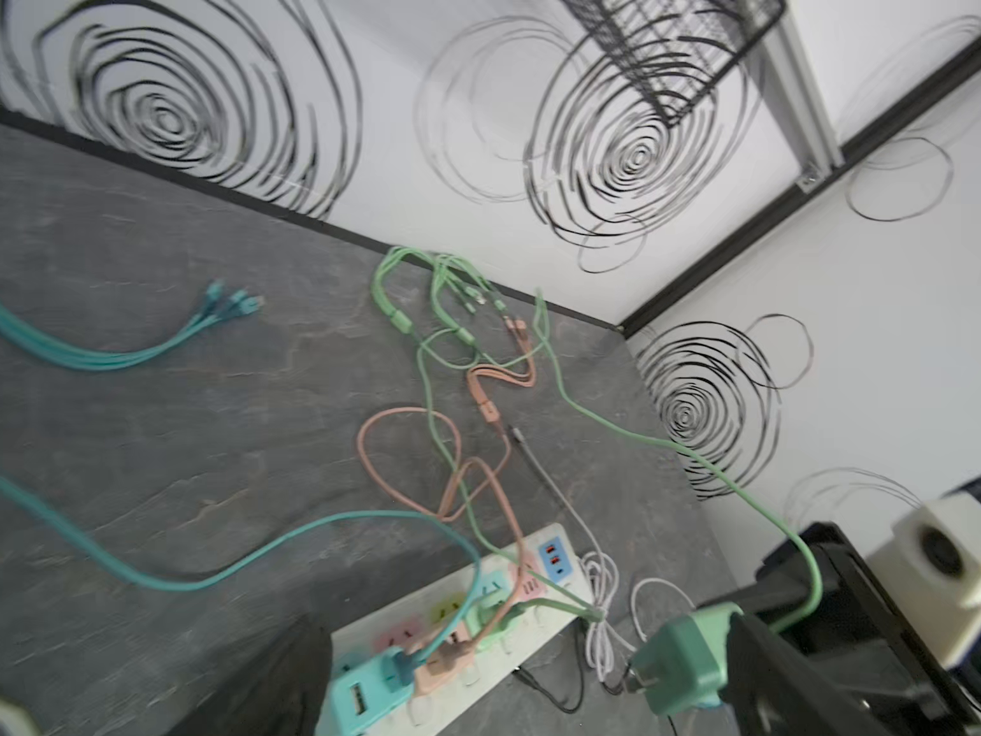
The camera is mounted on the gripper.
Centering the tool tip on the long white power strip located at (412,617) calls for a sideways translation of eight centimetres to the left.
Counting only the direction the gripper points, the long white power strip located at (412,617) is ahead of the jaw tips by thirteen centimetres.
